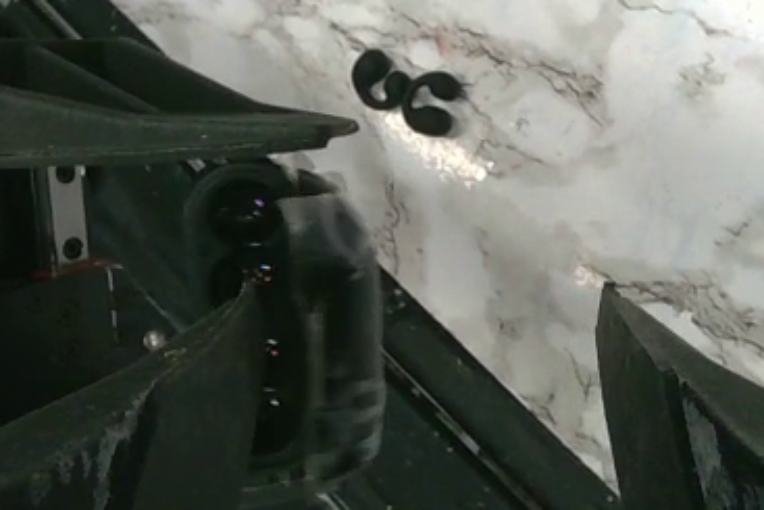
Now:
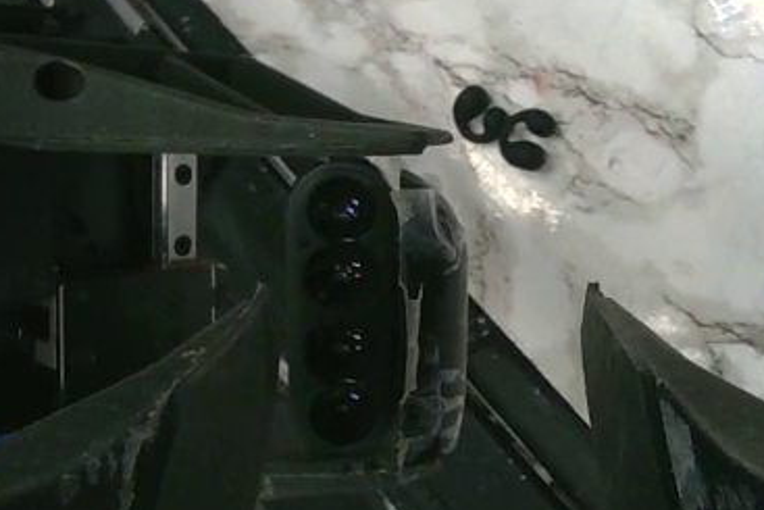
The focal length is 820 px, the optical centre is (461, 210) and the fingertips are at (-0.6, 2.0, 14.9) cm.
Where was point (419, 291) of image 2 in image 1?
[322, 304]
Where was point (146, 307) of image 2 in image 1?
[37, 320]
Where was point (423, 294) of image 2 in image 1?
[326, 307]
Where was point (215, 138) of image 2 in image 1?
[95, 146]
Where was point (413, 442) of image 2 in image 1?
[323, 458]
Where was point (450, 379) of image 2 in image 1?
[361, 391]
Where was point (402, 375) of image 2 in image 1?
[308, 390]
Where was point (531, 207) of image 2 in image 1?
[440, 174]
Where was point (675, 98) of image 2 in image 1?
[581, 54]
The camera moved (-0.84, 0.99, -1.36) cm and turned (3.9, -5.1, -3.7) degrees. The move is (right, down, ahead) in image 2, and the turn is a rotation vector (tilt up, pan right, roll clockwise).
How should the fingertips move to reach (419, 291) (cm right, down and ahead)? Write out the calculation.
In image 1: (322, 304)
Lens distortion: small
Corrected for the turn = (322, 304) rotated by (-3.9, 5.1, 3.7) degrees = (388, 353)
Parallax in y = 353 - 291 = 62 px
Pixels from centre = 353 - 210 = 143 px
Depth = (focal length · move down - pixels from centre · move ahead) / parallax = (820 · 0.99 - 143 · (-1.36)) / 62 = (811.8 - (-194.48)) / 62 = 1006.28 / 62 = 16.2 cm
Right of the camera = (x - centre x) · depth / focal length = (419 - 461) · 16.2 / 820 = -0.8 cm
Down from the camera = (y - centre y) · depth / focal length = (291 - 210) · 16.2 / 820 = 1.6 cm
Offset = (right, down, depth) - fingertips = (-0.8, 1.6, 16.2) - (-0.6, 2.0, 14.9) = (-0.2, -0.4, 1.3) cm
Would closing now pinch that exact spot? maybe
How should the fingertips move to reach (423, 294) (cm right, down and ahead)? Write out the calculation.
In image 1: (326, 307)
Lens distortion: small
Corrected for the turn = (326, 307) rotated by (-3.9, 5.1, 3.7) degrees = (391, 356)
Parallax in y = 356 - 294 = 62 px
Pixels from centre = 356 - 210 = 146 px
Depth = (focal length · move down - pixels from centre · move ahead) / parallax = (820 · 0.99 - 146 · (-1.36)) / 62 = (811.8 - (-198.56)) / 62 = 1010.36 / 62 = 16.3 cm
Right of the camera = (x - centre x) · depth / focal length = (423 - 461) · 16.3 / 820 = -0.8 cm
Down from the camera = (y - centre y) · depth / focal length = (294 - 210) · 16.3 / 820 = 1.7 cm
Offset = (right, down, depth) - fingertips = (-0.8, 1.7, 16.3) - (-0.6, 2.0, 14.9) = (-0.2, -0.3, 1.4) cm
Would closing now pinch that exact spot? maybe
